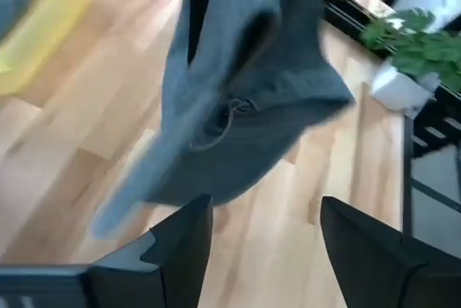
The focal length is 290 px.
remaining stroke from the jaw tips to the yellow tray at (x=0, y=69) (cm) = 13.4
the yellow tray lateral position vs fingertips (cm) = left: 20.3
the yellow tray vertical misalignment, end effector frame (cm) = up: 4.8
